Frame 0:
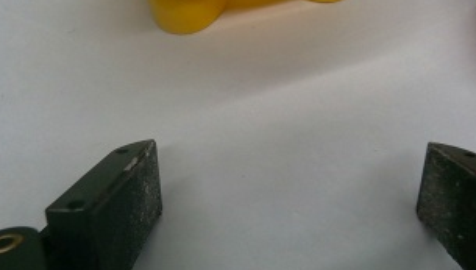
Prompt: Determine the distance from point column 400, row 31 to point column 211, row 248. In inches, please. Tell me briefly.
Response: About 4.4 inches, straight-line.

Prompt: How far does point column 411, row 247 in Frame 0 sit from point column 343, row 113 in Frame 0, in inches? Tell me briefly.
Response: Roughly 1.9 inches in a straight line.

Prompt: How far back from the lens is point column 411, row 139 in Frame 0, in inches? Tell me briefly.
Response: I'd say 4.4 inches.

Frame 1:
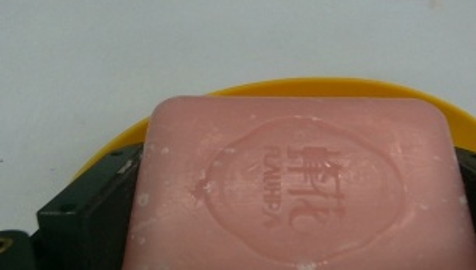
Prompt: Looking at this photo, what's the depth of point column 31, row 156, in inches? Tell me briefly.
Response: Around 6.2 inches.

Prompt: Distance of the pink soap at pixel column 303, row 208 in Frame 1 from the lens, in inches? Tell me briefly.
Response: The camera is 2.8 inches from the pink soap at pixel column 303, row 208 in Frame 1.

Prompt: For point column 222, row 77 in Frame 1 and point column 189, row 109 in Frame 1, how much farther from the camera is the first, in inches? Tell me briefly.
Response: Just about 3.5 inches.

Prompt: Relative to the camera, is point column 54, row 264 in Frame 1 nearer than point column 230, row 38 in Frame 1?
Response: yes

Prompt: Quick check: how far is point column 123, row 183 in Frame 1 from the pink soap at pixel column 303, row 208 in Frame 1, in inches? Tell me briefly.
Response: My estimate is 1.6 inches.

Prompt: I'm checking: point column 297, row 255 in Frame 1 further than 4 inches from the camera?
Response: no

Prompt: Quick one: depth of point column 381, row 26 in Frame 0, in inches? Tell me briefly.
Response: Somewhere near 5.4 inches.

